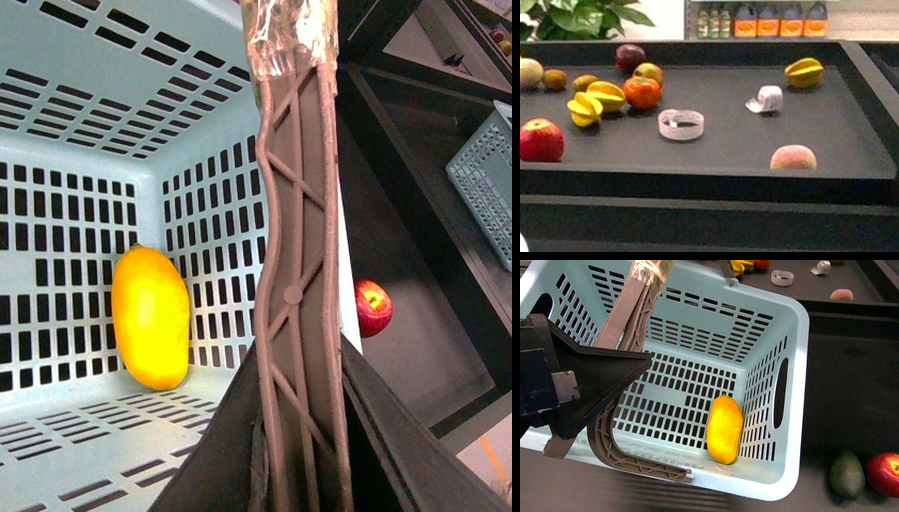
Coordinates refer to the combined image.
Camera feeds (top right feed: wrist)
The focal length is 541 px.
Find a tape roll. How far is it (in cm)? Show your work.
Position in the image: (683, 122)
Edges: (658, 125), (703, 125)
Size in pixels = 703 - 658 = 45 px
True size ~ 9.6 cm
Depth = focal length * true size / size in pixels = 541 * 9.6 / 45 = 115.4 cm
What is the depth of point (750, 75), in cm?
145.7
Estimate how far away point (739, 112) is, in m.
1.24
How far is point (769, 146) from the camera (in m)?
1.10
